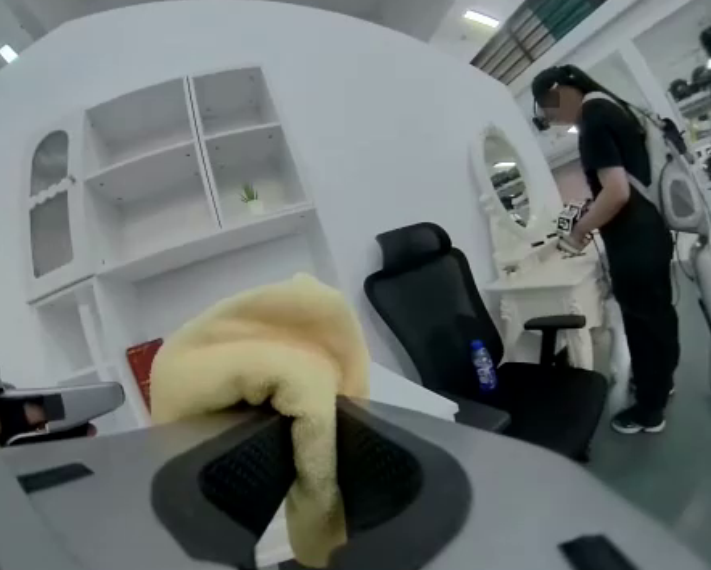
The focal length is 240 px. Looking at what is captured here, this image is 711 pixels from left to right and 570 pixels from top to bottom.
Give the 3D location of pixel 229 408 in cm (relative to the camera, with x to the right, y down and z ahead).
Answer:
(-4.7, 4.8, 8.0)

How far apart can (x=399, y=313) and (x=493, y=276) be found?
0.633 m

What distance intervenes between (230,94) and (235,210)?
1.616ft

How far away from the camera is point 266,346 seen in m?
0.090

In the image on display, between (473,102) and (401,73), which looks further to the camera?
(473,102)

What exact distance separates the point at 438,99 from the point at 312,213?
46.08 inches

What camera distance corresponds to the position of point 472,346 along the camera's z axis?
89.8 cm

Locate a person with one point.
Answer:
[624,227]

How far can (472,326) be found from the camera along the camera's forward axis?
95.8 centimetres

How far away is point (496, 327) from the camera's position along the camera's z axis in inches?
38.86

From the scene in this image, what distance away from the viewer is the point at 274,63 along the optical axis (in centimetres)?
87.1

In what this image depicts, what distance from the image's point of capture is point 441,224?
110.0 centimetres

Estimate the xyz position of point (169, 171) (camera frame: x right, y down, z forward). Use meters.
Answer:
(-0.638, -0.402, 0.648)

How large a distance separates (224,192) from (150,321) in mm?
573

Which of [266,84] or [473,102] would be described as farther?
[473,102]

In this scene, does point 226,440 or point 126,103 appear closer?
point 226,440

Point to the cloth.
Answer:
(259, 350)

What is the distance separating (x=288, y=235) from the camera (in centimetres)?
92.3

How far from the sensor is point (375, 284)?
0.913 metres
